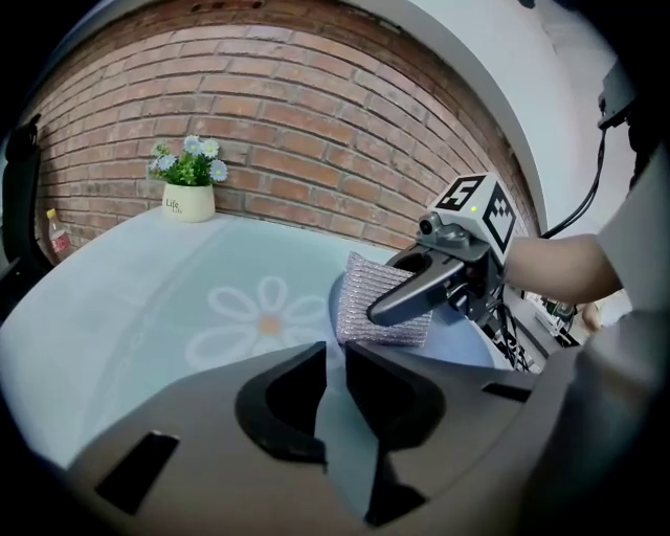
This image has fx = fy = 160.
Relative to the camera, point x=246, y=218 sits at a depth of 37.3 cm.
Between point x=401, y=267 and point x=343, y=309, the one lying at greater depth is point x=401, y=267.
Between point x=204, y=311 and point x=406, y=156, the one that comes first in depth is point x=204, y=311.
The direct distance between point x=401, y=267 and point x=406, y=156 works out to 40.1 cm.
